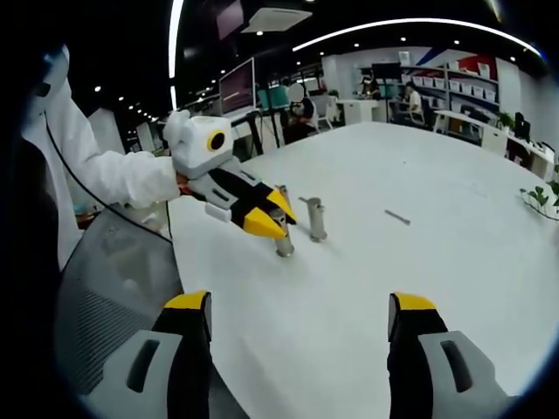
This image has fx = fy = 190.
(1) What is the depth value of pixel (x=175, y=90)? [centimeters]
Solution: 351.8
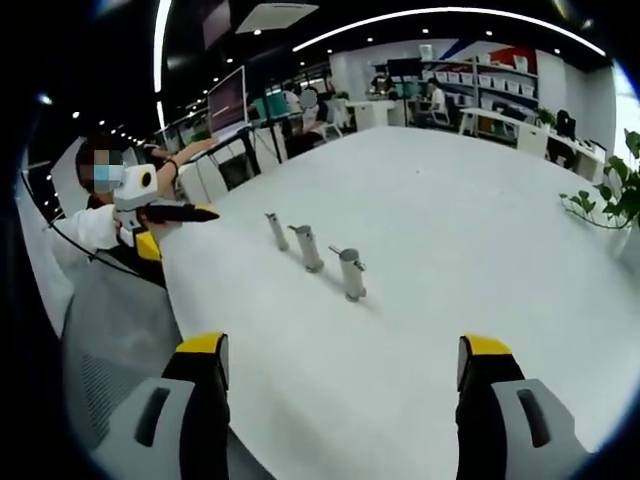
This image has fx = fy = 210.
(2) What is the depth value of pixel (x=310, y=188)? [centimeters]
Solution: 49.8
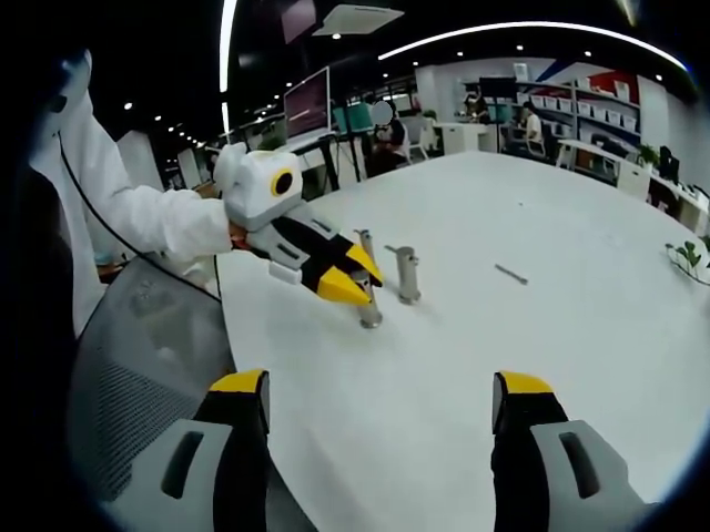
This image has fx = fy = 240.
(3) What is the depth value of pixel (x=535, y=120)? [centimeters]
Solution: 274.0
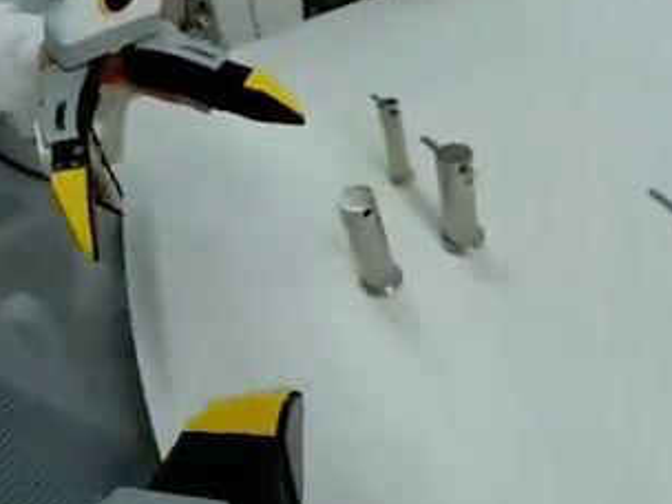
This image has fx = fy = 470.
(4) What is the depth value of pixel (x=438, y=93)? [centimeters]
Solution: 39.4
